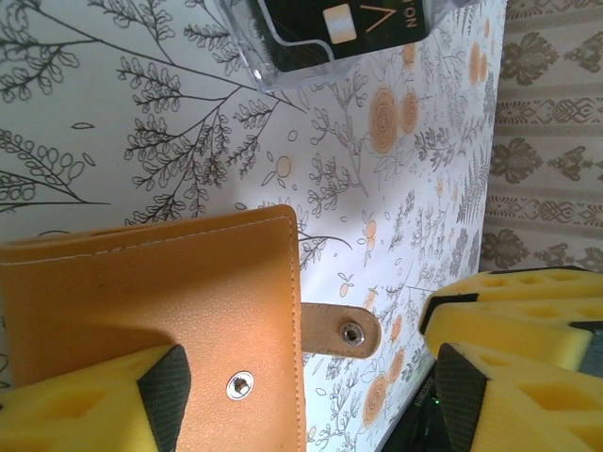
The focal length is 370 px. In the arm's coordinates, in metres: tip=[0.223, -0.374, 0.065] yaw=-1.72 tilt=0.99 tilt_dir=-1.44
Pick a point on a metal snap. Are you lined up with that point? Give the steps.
Metal snap: at (240, 384)
Where the gripper would land if lowered vertically: (239, 333)
Gap right in the picture: about 0.000 m
Gap up in the picture: about -0.017 m
Picture right, in the arm's axes = (cos(yaw), sin(yaw)) = (cos(-1.72), sin(-1.72)) = (-0.149, -0.989)
Picture up, in the arm's axes = (-sin(yaw), cos(yaw)) = (0.989, -0.149)
Move = gap right * picture right + gap up * picture up = 0.000 * (-0.149, -0.989) + (-0.017) * (0.989, -0.149) = (-0.017, 0.003) m
Target = tip + move = (0.223, -0.374) + (-0.017, 0.003) = (0.206, -0.371) m
Distance to move = sqrt((-0.017)^2 + 0.003^2) = 0.017 m
Lined up (within 0.02 m)? 0.017 < 0.02, so yes
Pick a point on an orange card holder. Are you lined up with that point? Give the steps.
Orange card holder: at (160, 301)
Where the gripper would land if lowered vertically: (239, 333)
Gap right in the picture: about -0.022 m
Gap up in the picture: about 0.017 m
Picture right, in the arm's axes = (cos(yaw), sin(yaw)) = (cos(-1.72), sin(-1.72)) = (-0.149, -0.989)
Picture up, in the arm's axes = (-sin(yaw), cos(yaw)) = (0.989, -0.149)
Move = gap right * picture right + gap up * picture up = -0.022 * (-0.149, -0.989) + 0.017 * (0.989, -0.149) = (0.020, 0.019) m
Target = tip + move = (0.223, -0.374) + (0.020, 0.019) = (0.243, -0.355) m
Distance to move = sqrt(0.020^2 + 0.019^2) = 0.028 m
Lined up (within 0.02 m)? 0.028 >= 0.02, so no
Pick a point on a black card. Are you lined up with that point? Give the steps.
Black card: at (349, 20)
Where the gripper would land if lowered vertically: (239, 333)
Gap right in the picture: about 0.042 m
Gap up in the picture: about 0.092 m
Picture right, in the arm's axes = (cos(yaw), sin(yaw)) = (cos(-1.72), sin(-1.72)) = (-0.149, -0.989)
Picture up, in the arm's axes = (-sin(yaw), cos(yaw)) = (0.989, -0.149)
Move = gap right * picture right + gap up * picture up = 0.042 * (-0.149, -0.989) + 0.092 * (0.989, -0.149) = (0.085, -0.055) m
Target = tip + move = (0.223, -0.374) + (0.085, -0.055) = (0.308, -0.429) m
Distance to move = sqrt(0.085^2 + (-0.055)^2) = 0.101 m
Lined up (within 0.02 m)? 0.101 >= 0.02, so no
